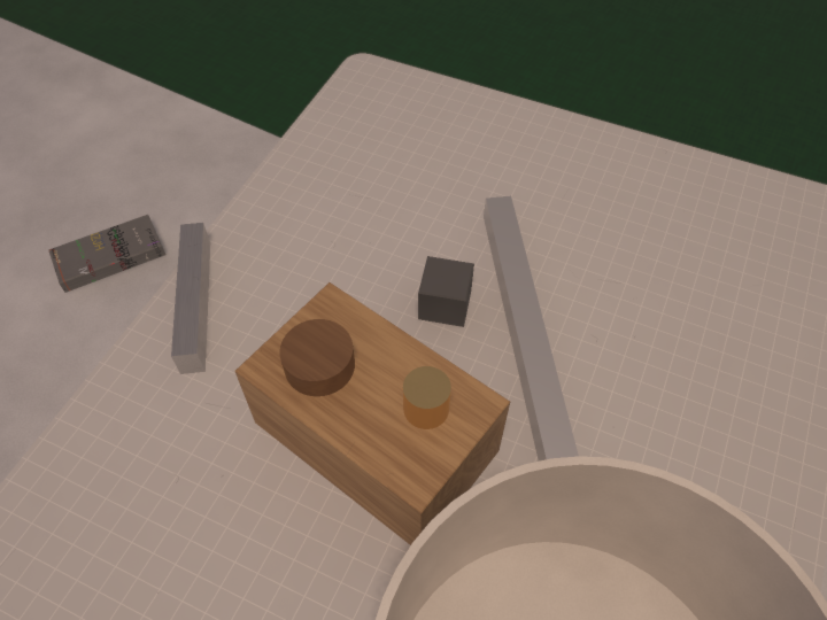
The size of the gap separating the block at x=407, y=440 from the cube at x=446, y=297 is 0.036 m.
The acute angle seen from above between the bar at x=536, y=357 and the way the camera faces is 7°.
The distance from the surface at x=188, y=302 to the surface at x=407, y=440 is 0.152 m.
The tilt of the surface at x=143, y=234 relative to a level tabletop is 0°.
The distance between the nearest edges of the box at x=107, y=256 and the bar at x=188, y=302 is 0.013 m.
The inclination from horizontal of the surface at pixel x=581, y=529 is 90°.
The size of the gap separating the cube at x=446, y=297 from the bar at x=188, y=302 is 0.114 m.
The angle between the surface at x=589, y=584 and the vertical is 90°.
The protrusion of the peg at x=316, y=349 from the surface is 0.013 m.
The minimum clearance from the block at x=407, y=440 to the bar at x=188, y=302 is 0.041 m.
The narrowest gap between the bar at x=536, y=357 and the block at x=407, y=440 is 0.018 m.
